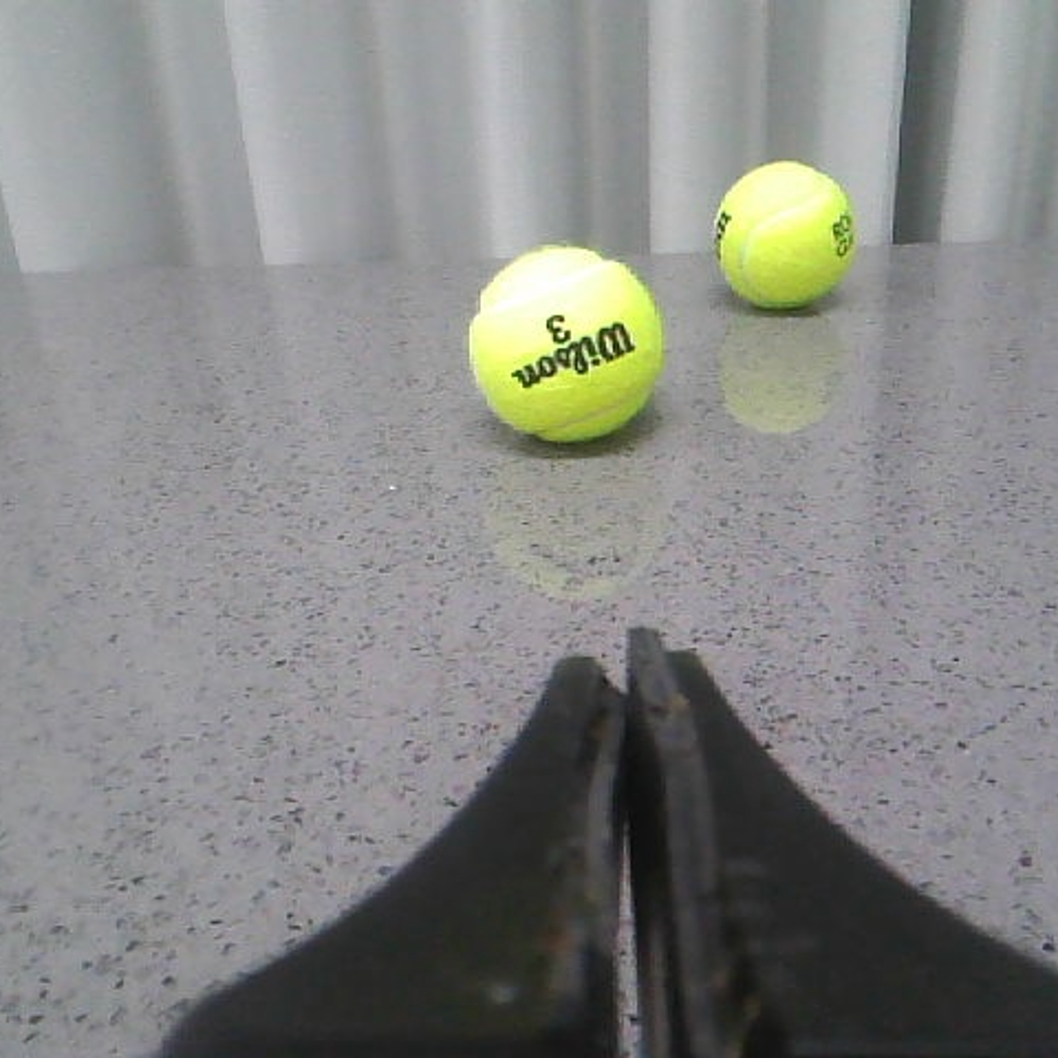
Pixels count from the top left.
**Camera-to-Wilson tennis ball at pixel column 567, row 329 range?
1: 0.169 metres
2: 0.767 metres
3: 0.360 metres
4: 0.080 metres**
3: 0.360 metres

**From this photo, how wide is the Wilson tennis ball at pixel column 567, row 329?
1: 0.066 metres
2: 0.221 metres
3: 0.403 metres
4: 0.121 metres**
1: 0.066 metres

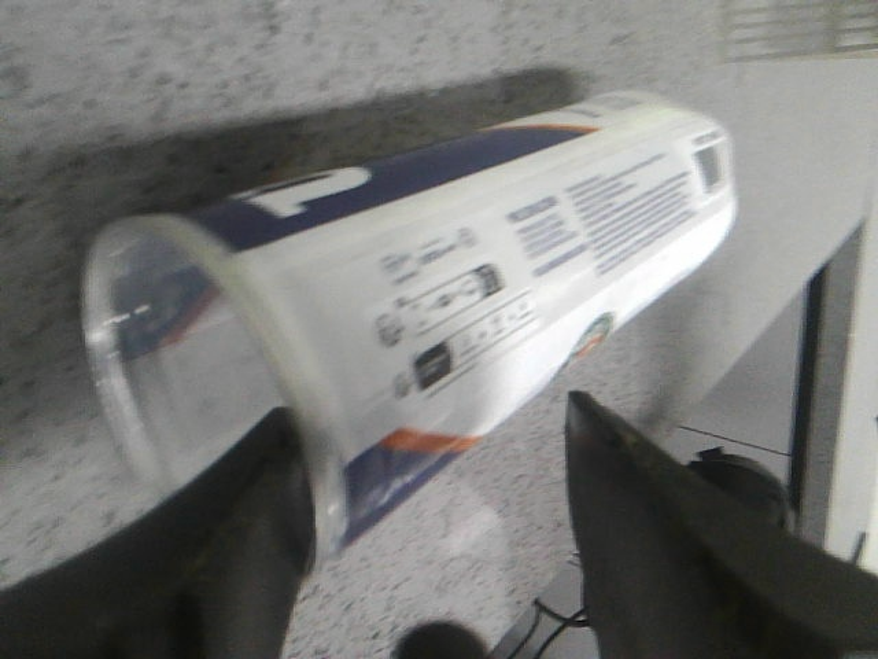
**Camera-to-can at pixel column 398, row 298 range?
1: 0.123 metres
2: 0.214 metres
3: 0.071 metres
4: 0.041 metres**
1: 0.123 metres

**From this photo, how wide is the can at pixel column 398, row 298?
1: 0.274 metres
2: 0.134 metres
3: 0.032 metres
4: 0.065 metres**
4: 0.065 metres

